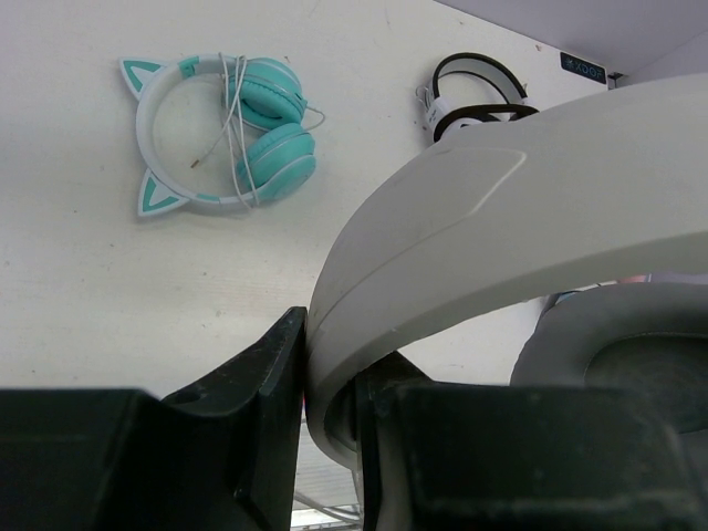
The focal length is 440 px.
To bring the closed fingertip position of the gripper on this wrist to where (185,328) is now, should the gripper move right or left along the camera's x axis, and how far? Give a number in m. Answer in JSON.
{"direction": "left", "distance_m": 0.161}

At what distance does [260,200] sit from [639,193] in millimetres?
431

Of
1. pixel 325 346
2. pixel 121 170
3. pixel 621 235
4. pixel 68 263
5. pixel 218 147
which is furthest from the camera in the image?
pixel 218 147

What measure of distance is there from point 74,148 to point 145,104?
8.5cm

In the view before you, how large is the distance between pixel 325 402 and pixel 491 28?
761mm

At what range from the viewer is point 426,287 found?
81 millimetres

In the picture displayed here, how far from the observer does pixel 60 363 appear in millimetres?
405

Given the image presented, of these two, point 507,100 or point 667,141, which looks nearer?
point 667,141

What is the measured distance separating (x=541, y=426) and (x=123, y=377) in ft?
1.52

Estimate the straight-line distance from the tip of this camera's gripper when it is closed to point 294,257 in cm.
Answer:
36.4

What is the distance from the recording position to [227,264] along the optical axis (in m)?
0.48

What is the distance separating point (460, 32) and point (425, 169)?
26.69 inches

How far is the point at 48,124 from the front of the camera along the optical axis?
433 mm

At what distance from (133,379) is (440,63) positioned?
546mm

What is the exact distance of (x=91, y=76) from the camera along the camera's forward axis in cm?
45.6

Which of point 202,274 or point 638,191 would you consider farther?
point 202,274

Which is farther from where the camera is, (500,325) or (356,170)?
(500,325)

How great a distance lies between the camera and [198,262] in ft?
1.53

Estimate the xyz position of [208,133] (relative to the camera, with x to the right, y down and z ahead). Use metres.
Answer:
(-0.156, -0.155, 0.492)

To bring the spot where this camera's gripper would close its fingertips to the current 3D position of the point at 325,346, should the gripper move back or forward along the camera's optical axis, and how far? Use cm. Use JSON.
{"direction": "back", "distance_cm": 4.8}

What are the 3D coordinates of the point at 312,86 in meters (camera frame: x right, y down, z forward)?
(-0.042, -0.234, 0.553)

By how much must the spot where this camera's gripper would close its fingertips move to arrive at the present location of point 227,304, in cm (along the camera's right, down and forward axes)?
(-12.3, 2.1, 32.1)

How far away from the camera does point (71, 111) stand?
17.45 inches

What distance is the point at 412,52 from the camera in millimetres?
623

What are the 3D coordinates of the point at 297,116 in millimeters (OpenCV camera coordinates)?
(-53, -166, 471)

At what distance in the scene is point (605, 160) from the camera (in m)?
0.07

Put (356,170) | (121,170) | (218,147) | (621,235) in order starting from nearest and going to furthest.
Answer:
(621,235) → (121,170) → (218,147) → (356,170)
